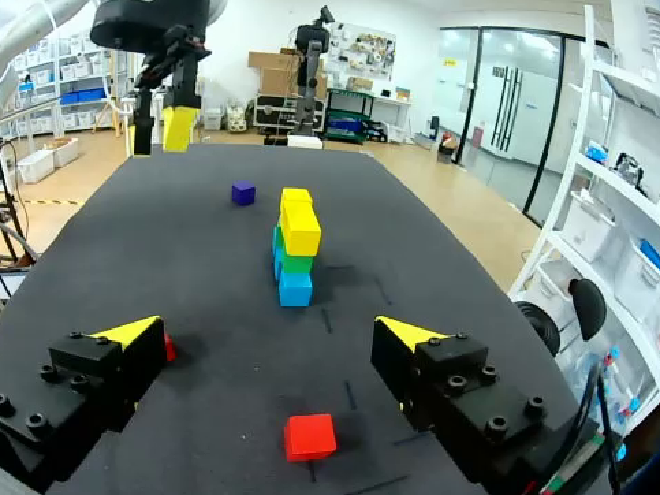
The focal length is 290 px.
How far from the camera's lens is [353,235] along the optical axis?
452 millimetres

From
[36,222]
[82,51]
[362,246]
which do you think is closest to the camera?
[362,246]

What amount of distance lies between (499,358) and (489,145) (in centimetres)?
417.1

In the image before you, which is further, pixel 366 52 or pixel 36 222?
pixel 366 52

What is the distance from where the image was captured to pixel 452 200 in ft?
9.051

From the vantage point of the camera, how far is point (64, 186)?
1.670 metres

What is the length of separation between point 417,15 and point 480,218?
359.7 centimetres

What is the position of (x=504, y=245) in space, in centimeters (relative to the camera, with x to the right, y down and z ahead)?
(153.1, 2.0, 218.2)

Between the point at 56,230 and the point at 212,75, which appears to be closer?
the point at 56,230

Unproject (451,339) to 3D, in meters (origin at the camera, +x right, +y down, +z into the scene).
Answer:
(0.038, 0.029, 0.081)

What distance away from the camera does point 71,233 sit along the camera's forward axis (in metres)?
0.304

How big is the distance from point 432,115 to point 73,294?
5.358m

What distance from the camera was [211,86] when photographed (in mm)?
3410

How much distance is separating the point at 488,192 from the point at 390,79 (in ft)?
7.776

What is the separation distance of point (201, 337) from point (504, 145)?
166.65 inches

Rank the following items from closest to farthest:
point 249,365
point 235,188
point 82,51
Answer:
point 249,365
point 235,188
point 82,51

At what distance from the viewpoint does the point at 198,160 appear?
1.966 feet

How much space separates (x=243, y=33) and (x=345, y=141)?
2169mm

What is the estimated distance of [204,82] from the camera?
10.980ft

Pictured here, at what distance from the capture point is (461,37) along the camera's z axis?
341.0 centimetres

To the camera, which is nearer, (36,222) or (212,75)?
(36,222)

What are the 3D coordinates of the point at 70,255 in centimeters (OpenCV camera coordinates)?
(-34.0, 2.0, 27.0)

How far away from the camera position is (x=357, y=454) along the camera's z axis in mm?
185
